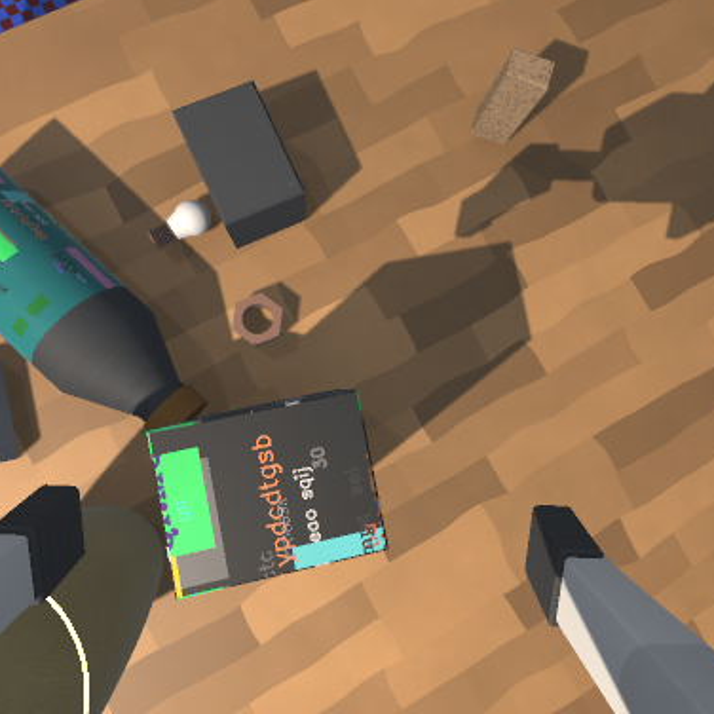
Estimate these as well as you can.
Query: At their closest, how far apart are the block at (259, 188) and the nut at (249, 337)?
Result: Approx. 0.031m
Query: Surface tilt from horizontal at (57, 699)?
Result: Approx. 84 deg
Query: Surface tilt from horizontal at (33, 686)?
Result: Approx. 83 deg
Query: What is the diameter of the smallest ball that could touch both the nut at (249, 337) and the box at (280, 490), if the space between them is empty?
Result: Approx. 0.032m
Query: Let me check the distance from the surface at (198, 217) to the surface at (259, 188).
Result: Approx. 0.045m
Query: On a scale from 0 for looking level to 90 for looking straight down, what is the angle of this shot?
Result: Approx. 84 deg
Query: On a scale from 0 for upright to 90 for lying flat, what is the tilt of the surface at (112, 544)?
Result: Approx. 5 deg
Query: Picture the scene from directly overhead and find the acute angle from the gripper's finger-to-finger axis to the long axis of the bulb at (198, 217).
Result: Approx. 36 deg
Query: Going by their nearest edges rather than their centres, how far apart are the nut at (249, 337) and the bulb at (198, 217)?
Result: Approx. 0.044m
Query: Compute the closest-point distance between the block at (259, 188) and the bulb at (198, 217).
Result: Approx. 0.005m
